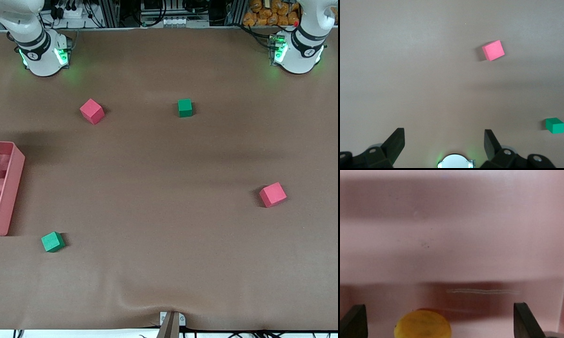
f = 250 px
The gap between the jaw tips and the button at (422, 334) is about two centimetres.
